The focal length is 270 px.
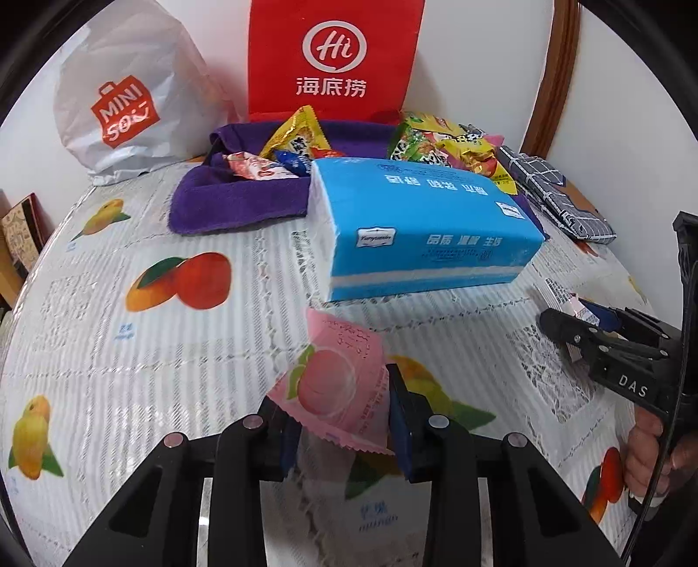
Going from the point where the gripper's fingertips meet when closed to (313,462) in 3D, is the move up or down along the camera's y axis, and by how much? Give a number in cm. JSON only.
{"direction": "down", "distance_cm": 3.3}

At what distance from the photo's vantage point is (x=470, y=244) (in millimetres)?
139

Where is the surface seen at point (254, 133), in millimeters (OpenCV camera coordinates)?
(-121, -228, 293)

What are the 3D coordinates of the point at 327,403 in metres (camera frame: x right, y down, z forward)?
(-0.006, 0.034, 0.086)

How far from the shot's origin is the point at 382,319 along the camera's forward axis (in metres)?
0.15

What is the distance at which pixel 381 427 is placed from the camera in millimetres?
93

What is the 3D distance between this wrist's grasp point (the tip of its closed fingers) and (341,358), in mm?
35

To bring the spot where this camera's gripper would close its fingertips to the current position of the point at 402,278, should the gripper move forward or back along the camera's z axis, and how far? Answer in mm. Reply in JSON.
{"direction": "forward", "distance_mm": 21}

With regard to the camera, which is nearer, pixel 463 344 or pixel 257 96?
pixel 463 344

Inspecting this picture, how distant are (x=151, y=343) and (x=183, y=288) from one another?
43 millimetres

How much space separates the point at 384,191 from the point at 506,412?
14.1cm

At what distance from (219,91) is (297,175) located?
240 millimetres

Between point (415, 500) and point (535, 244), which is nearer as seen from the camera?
point (415, 500)

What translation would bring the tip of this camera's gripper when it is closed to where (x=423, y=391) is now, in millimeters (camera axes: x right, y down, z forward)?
(41, 11, -2)

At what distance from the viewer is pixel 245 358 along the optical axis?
129 millimetres

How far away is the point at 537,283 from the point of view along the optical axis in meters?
0.20

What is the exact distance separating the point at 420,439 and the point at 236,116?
45.2 centimetres

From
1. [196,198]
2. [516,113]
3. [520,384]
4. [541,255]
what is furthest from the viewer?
[516,113]

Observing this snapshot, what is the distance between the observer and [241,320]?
144 millimetres

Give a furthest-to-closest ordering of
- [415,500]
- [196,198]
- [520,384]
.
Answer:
[196,198] > [520,384] > [415,500]

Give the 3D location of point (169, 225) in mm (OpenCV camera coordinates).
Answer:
(-143, -64, 178)

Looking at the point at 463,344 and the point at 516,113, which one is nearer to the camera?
the point at 463,344

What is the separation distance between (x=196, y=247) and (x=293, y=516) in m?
0.18

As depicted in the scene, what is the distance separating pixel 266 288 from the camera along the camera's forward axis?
0.16 metres

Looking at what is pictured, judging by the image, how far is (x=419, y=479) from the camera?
0.07 metres

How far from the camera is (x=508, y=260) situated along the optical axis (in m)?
0.16

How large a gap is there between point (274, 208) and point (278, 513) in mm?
190
